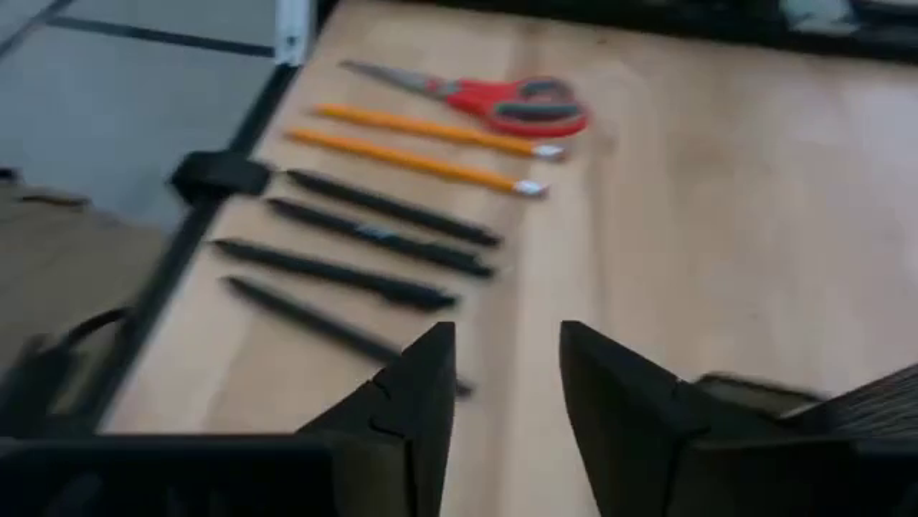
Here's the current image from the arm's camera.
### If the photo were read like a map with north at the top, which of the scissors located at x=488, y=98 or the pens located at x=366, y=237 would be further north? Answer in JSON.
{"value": "the scissors"}

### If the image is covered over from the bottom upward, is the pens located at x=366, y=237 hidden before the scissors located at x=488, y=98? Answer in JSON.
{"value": "yes"}

